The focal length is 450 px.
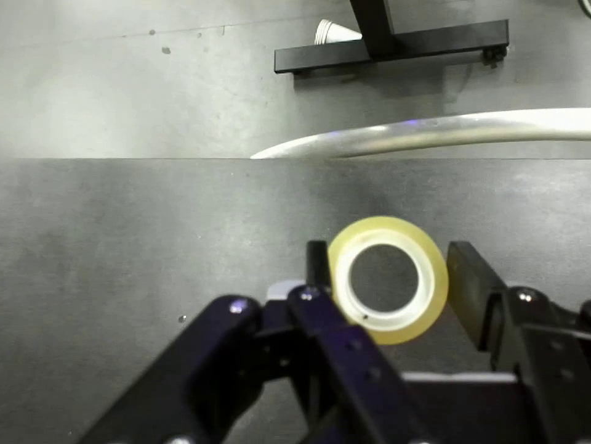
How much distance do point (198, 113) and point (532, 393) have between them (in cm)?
139.2

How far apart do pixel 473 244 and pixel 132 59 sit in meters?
1.486

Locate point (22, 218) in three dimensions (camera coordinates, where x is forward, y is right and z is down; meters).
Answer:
(0.393, -0.232, -0.003)

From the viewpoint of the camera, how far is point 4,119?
1645mm

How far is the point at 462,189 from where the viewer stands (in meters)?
0.279

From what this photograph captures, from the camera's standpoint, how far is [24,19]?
1.681m

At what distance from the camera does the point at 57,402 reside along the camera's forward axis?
359 mm

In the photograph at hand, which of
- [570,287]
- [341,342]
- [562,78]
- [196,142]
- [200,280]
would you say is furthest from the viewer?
[196,142]

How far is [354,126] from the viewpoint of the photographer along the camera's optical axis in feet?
3.986

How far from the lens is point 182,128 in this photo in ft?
4.578

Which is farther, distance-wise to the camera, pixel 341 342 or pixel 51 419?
pixel 51 419

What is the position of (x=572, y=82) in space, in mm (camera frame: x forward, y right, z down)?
(1055, 659, -332)

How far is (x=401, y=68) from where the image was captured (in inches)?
46.96

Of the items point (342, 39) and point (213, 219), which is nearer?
point (213, 219)

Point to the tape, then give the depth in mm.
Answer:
[426,280], 168 mm

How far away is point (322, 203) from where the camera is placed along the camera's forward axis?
308 millimetres

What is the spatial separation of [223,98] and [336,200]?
1.139m

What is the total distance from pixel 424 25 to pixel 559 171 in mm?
1065
